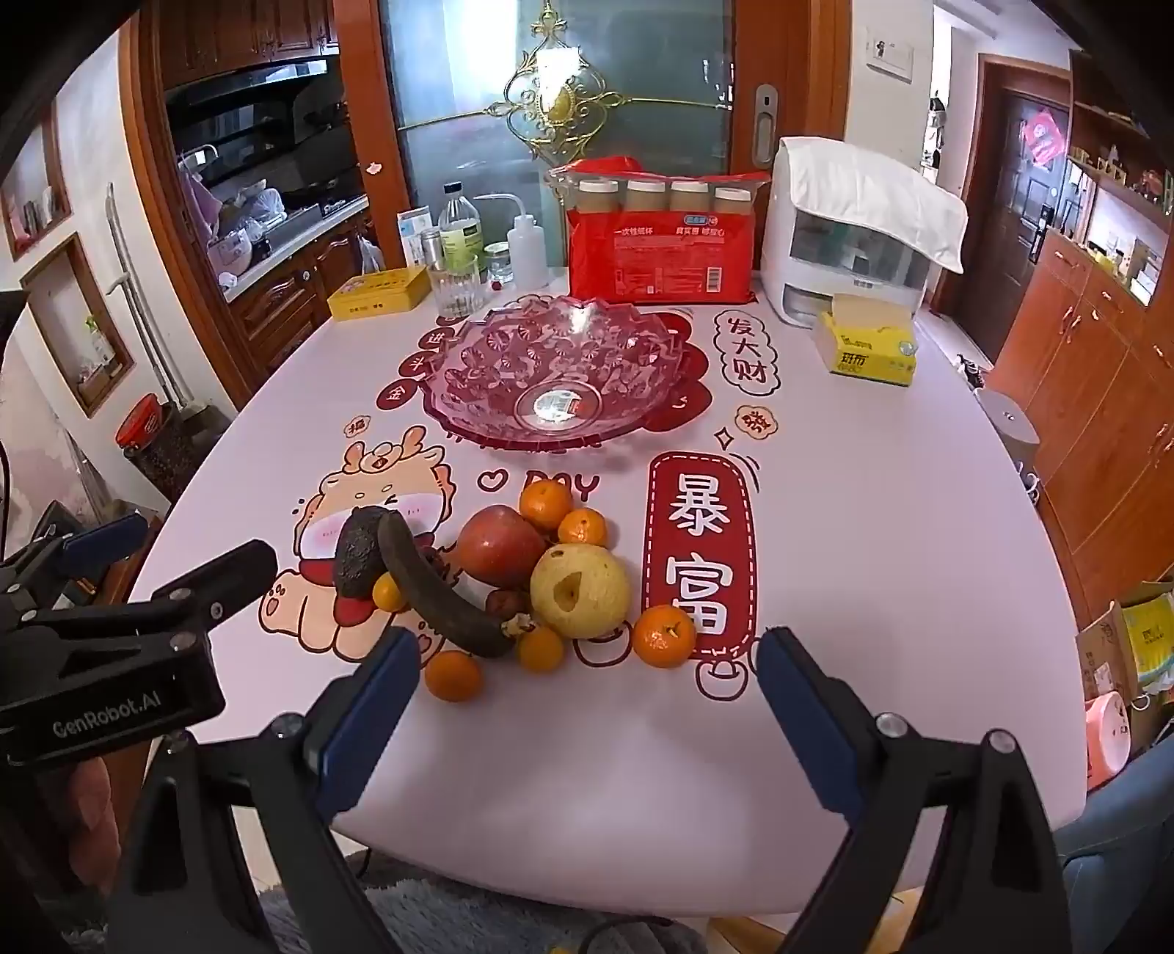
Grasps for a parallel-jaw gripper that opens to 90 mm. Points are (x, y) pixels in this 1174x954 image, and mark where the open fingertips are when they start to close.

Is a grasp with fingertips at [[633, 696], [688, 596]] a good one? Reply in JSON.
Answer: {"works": true}

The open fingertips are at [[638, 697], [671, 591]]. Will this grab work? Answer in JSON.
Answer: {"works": true}

